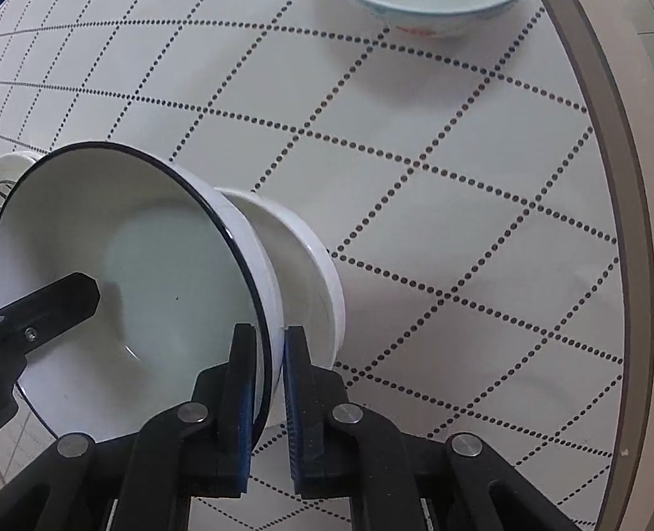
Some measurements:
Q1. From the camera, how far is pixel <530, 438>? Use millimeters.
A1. ~187 millimeters

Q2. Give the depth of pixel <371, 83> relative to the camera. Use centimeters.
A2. ~18.1 centimeters

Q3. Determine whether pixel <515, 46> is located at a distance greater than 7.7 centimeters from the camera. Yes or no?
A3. yes

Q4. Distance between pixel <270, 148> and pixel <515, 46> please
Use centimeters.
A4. ~14.4 centimeters

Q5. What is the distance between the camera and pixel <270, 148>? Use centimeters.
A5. ~20.1 centimeters

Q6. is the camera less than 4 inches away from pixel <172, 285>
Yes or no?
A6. no

